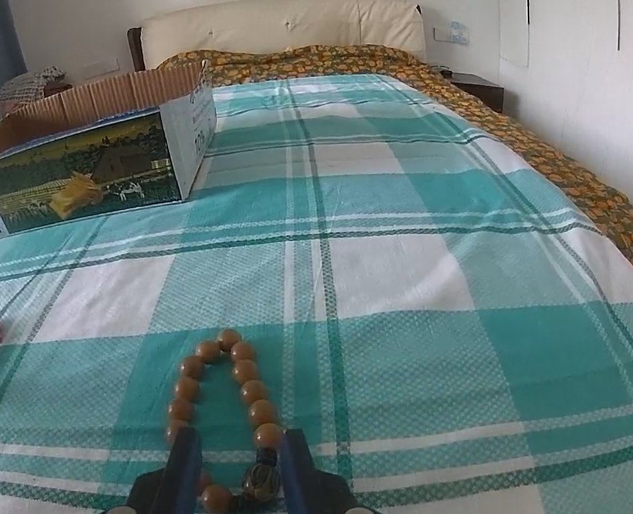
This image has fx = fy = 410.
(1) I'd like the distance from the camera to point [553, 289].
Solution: 21.9 cm
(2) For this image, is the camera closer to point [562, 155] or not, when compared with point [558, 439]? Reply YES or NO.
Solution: NO
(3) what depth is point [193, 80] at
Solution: 44.1 cm
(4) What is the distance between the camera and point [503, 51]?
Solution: 240.6 cm
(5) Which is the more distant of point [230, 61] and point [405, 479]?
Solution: point [230, 61]
